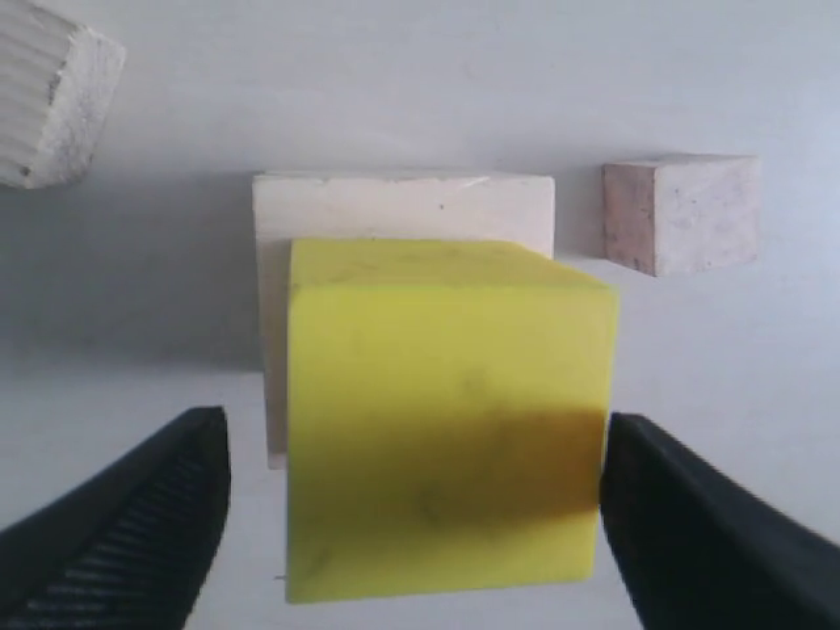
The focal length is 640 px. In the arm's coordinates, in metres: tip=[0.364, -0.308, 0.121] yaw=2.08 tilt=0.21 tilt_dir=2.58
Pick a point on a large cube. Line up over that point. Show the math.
Large cube: at (450, 364)
Going straight down, the gripper lands at: (426, 457)
Error right in the picture: about 0.004 m
Error up in the picture: about 0.019 m
Picture right, in the arm's axes = (cos(yaw), sin(yaw)) = (cos(2.08), sin(2.08)) = (-0.487, 0.873)
Picture up, in the arm's axes = (-sin(yaw), cos(yaw)) = (-0.873, -0.487)
Move = error right * picture right + error up * picture up = 0.004 * (-0.487, 0.873) + 0.019 * (-0.873, -0.487) = (-0.019, -0.006) m
New position = tip + move = (0.364, -0.308) + (-0.019, -0.006) = (0.345, -0.314) m
Distance to move = sqrt((-0.019)^2 + (-0.006)^2) = 0.01992 m
Already lined up (within 0.02 m)? 0.01992 < 0.02, so yes
